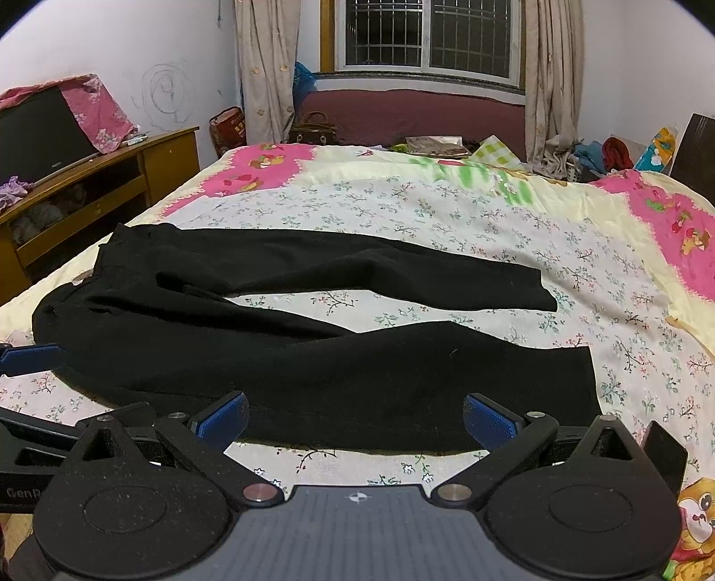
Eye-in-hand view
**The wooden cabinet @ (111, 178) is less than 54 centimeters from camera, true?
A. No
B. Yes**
A.

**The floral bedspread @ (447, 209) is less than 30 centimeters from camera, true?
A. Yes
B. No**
B.

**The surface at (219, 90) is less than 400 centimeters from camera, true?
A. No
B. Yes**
B.

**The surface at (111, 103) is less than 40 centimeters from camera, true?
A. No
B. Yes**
A.

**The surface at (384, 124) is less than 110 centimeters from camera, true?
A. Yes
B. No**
B.

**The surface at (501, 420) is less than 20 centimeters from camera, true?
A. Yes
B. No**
A.

